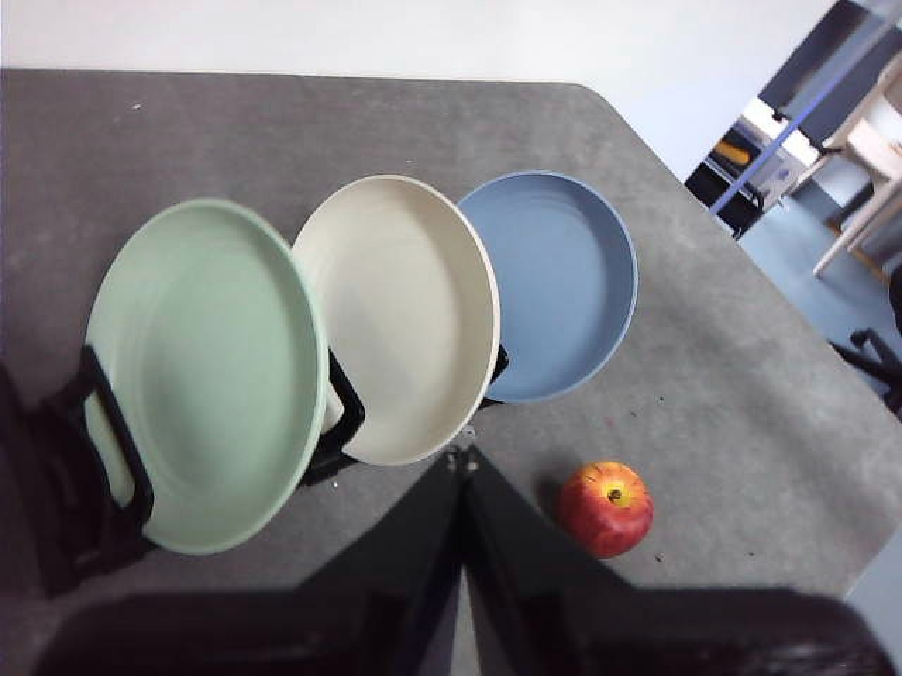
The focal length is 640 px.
How far apart are the jaw tips and the pale mint-green plate @ (207, 338)? (in millimetres)
312 mm in a straight line.
Calculate the end-effector-frame translation, excluding approach, that aligns the gripper with the apple @ (606, 507). (in millimetres)
You'd go 112 mm right and 224 mm down.
Looking at the image, is the blue plate @ (558, 245) situated on the gripper's left or right?
My answer: right.
The blue plate @ (558, 245) — how far ahead of the fingertips along the approach axis? (in millimetres)
429 mm forward.
Tool tip moves 200 mm along its heading. Still short of the apple @ (606, 507) afterwards?
Yes
